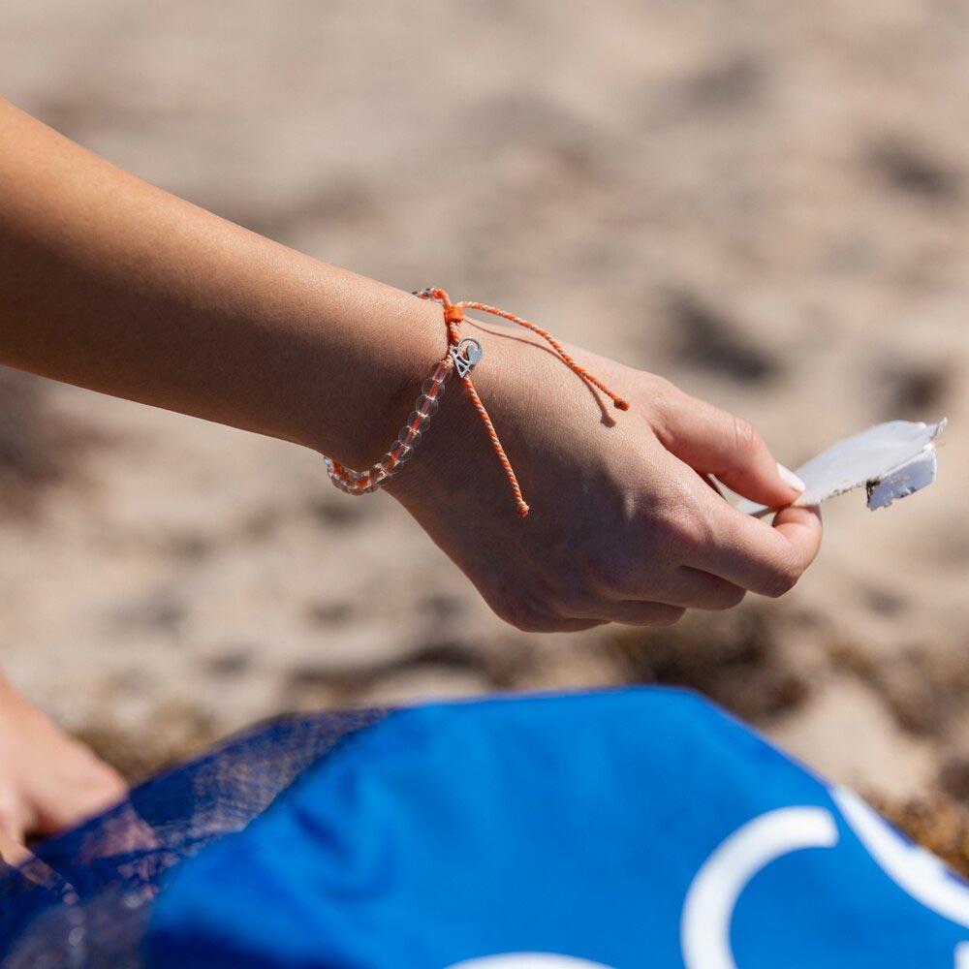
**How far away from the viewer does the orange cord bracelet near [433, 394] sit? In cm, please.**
55.8 centimeters

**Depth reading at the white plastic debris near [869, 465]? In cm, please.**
58.9 centimeters

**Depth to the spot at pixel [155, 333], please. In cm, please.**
53.5 centimeters

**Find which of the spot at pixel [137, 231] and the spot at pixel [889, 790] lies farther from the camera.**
The spot at pixel [889, 790]

